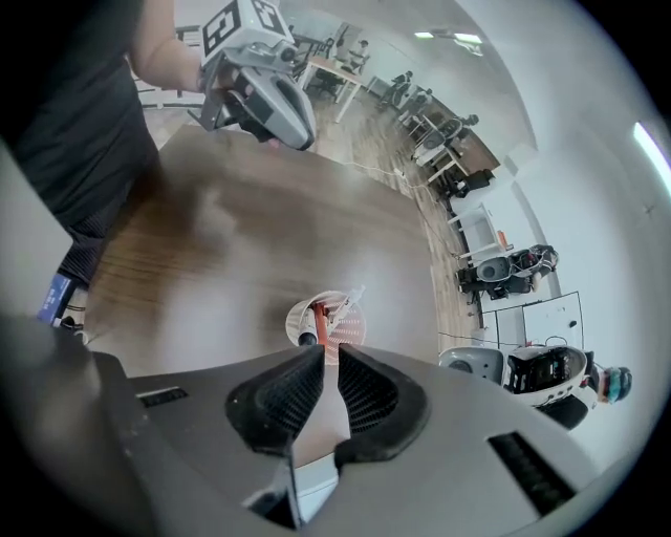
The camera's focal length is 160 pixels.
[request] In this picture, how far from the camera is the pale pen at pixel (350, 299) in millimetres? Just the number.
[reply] 188
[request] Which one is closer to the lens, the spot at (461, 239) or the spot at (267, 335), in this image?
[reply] spot at (267, 335)
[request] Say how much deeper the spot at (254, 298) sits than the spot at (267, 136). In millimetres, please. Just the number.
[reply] 76
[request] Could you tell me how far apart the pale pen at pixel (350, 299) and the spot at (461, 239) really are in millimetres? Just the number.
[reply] 3644
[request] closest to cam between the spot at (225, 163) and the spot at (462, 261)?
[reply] spot at (225, 163)
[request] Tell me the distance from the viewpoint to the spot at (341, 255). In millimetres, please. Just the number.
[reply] 334
